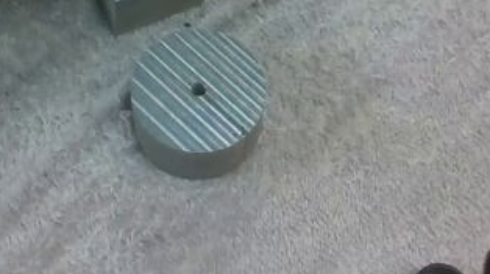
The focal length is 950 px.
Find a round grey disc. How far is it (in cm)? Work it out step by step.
Pixel: (197, 89)
Endpoints: (198, 30), (198, 178)
Span in pixels = 178 - 30 = 148 px
Physical span ≈ 5.5 cm
Distance from the camera = focal length × physical span / span in pixels = 950 × 5.5 / 148 = 35.3 cm
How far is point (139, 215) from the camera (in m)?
0.35
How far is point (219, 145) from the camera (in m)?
0.33
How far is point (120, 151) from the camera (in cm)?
35.9
